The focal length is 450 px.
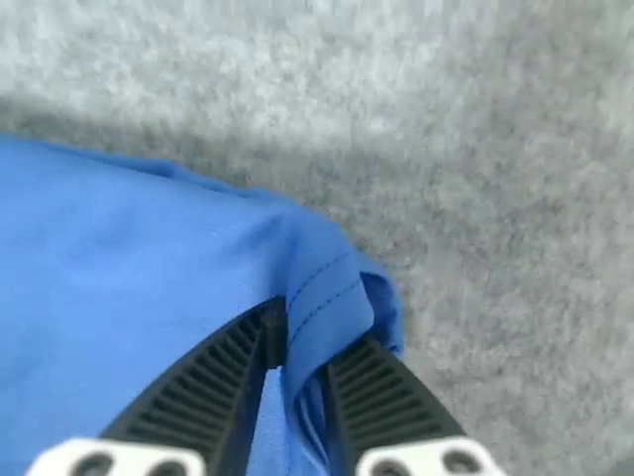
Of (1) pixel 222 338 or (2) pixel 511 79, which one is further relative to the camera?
(2) pixel 511 79

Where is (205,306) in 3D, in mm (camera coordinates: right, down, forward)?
(-36, 20, 133)

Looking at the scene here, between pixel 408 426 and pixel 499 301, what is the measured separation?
0.294 feet

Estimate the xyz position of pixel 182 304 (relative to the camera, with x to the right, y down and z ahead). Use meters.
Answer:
(-0.043, 0.020, 0.133)

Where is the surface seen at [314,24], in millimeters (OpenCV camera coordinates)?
(-4, -67, 141)

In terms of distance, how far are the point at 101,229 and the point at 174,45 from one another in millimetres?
62

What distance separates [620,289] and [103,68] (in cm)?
18.9

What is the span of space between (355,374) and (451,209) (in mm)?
76

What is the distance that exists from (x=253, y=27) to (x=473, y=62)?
71 mm

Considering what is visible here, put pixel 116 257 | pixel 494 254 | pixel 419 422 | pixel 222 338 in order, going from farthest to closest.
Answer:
pixel 494 254, pixel 116 257, pixel 222 338, pixel 419 422

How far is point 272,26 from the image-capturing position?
141 millimetres

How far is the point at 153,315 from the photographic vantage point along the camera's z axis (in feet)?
0.439

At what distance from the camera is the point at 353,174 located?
5.87 inches

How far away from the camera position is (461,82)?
146 mm

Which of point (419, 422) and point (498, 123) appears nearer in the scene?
point (419, 422)

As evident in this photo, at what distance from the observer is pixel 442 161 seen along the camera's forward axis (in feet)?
0.490

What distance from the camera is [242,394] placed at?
0.092 meters

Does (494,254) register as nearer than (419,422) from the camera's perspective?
No

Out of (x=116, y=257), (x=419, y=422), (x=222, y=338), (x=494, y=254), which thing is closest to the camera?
(x=419, y=422)

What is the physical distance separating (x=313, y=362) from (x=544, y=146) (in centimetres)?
10.5

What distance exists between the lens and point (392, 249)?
0.154 metres

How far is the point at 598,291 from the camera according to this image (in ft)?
0.520

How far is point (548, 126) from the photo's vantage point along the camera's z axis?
0.149m
